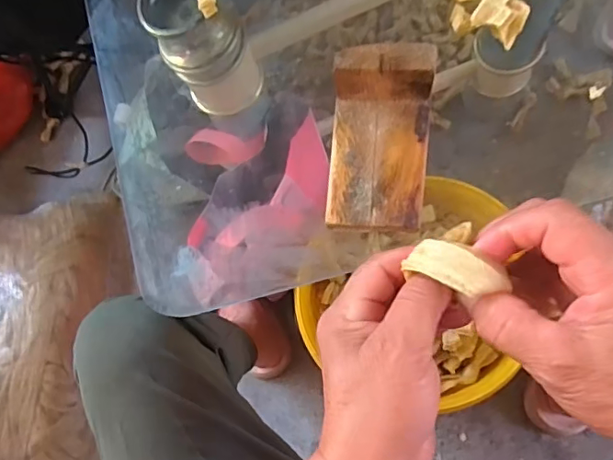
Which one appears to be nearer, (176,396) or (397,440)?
(397,440)

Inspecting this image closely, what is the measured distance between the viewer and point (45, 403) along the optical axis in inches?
27.68

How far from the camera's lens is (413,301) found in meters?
0.26

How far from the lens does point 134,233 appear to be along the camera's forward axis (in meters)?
0.41

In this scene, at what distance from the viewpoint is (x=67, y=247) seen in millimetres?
789

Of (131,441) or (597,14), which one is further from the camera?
(597,14)

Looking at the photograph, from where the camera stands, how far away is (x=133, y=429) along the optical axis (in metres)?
0.35

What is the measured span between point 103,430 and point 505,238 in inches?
11.79

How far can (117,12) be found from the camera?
0.46 metres

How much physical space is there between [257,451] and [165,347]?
10.6 cm

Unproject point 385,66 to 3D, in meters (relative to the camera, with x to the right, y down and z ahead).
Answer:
(0.046, -0.099, 0.345)

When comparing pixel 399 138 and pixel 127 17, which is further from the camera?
pixel 127 17

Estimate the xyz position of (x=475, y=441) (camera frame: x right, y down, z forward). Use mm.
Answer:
(236, 301, 752)

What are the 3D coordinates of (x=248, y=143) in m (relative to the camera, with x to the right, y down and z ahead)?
(-0.073, -0.101, 0.644)

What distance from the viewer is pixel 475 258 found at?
251mm

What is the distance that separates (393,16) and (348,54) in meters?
0.59

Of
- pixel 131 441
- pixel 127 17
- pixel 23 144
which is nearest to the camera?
pixel 131 441

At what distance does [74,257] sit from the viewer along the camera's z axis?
790mm

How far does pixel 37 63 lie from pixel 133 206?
732 millimetres

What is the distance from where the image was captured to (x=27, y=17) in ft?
2.16

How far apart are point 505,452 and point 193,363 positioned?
545 millimetres

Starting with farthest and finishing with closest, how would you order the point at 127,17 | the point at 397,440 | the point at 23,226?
1. the point at 23,226
2. the point at 127,17
3. the point at 397,440

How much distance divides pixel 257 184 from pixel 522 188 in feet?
1.36
